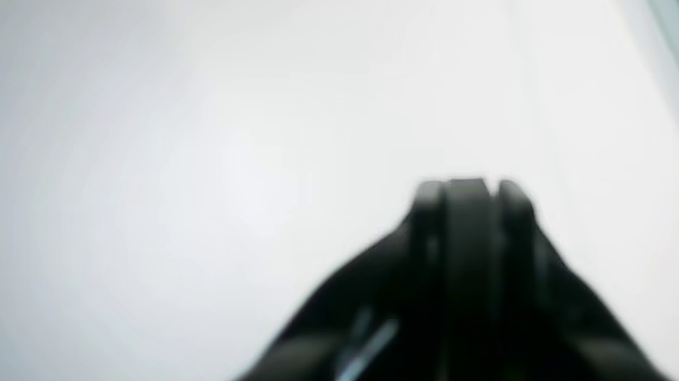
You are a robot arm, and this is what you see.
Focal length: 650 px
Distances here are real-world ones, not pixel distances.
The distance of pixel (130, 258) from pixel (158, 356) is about 3.3 centimeters.
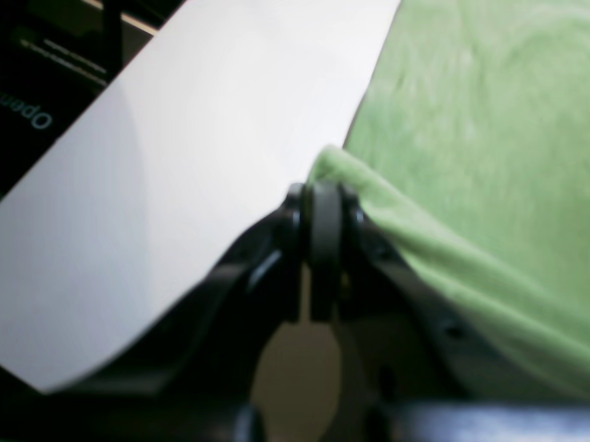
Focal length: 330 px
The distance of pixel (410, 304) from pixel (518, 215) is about 20.9 centimeters.
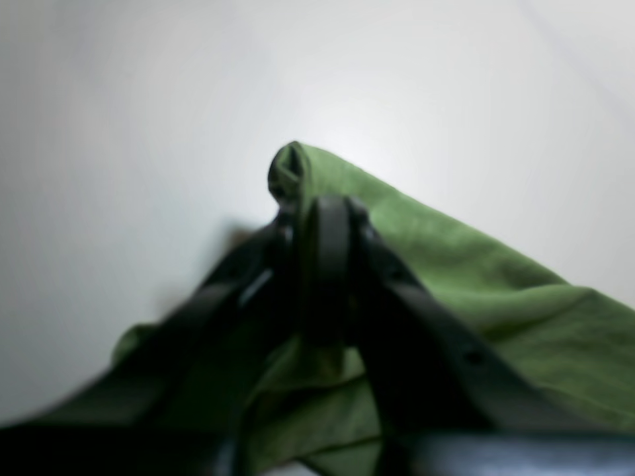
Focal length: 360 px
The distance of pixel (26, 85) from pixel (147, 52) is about 6.5 centimeters.
